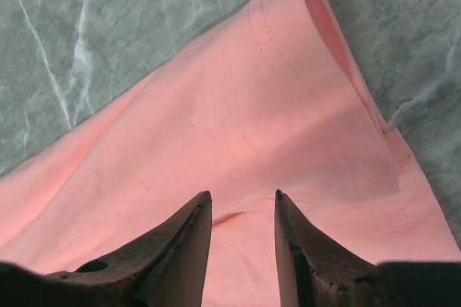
Q: How far forward of the tool tip is the pink cloth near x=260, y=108, along the tool axis, in cm?
A: 5.4 cm forward.
Q: how much do we shift the wrist sideways to center the fingers on the pink cloth
(Unit: cm)
A: For the pink cloth: 0.8 cm to the right.
